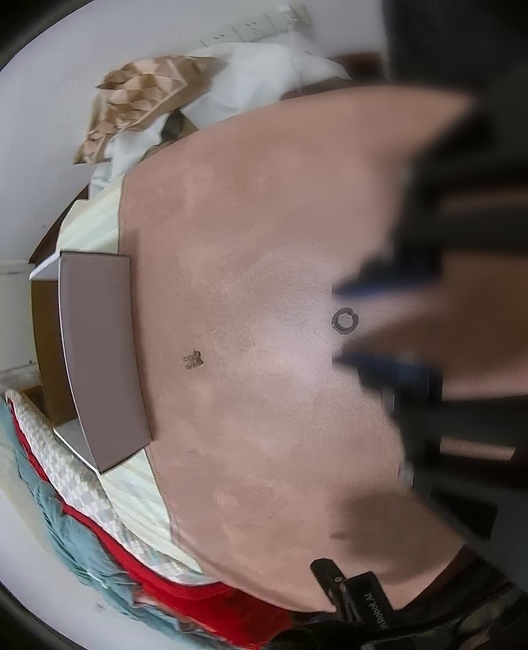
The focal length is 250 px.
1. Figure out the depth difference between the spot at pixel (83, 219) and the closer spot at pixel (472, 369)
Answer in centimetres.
11.5 centimeters
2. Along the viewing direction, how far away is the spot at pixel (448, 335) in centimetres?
11.1 centimeters
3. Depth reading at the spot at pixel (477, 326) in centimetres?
10.4 centimeters
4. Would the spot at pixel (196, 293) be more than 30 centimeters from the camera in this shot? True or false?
false
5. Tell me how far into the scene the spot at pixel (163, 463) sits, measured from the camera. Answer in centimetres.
20.9 centimeters
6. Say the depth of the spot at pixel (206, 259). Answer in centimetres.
15.9 centimeters
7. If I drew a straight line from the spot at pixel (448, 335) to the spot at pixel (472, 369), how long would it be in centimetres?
2.6 centimeters
